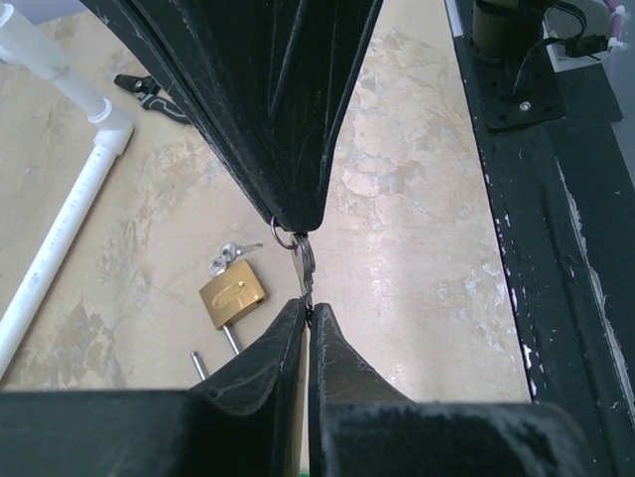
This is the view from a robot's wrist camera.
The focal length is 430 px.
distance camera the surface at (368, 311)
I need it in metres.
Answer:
Roughly 0.375 m from the viewpoint.
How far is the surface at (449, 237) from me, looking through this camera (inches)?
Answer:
Depth: 14.9 in.
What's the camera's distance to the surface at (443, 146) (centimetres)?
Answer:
That's 41.3 cm.
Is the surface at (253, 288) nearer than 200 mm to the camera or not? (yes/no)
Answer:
no
